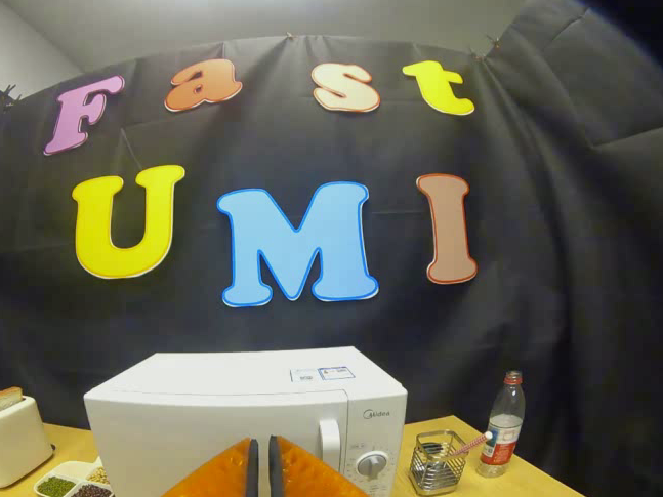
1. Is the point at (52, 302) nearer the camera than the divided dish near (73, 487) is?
no
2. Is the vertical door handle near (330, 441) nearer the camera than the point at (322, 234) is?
yes
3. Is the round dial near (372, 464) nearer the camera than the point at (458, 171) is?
yes
